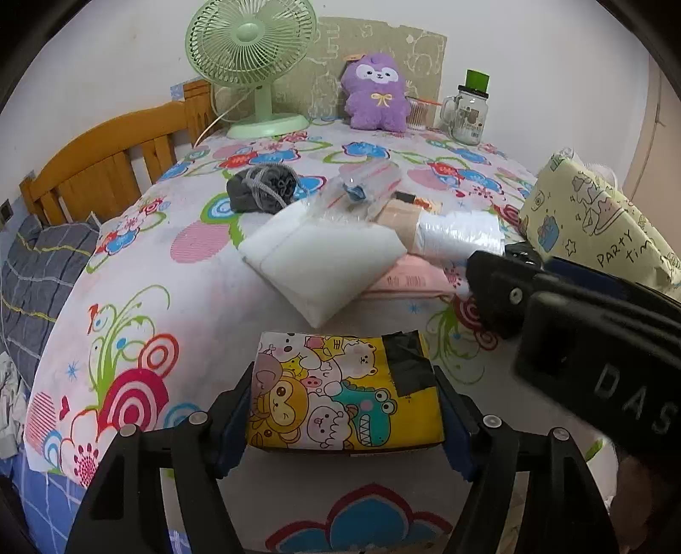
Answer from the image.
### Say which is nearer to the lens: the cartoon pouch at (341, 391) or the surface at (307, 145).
the cartoon pouch at (341, 391)

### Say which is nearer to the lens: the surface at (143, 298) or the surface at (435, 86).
the surface at (143, 298)

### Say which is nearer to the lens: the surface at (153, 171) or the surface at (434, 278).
the surface at (434, 278)

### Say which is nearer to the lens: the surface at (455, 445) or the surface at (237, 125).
the surface at (455, 445)

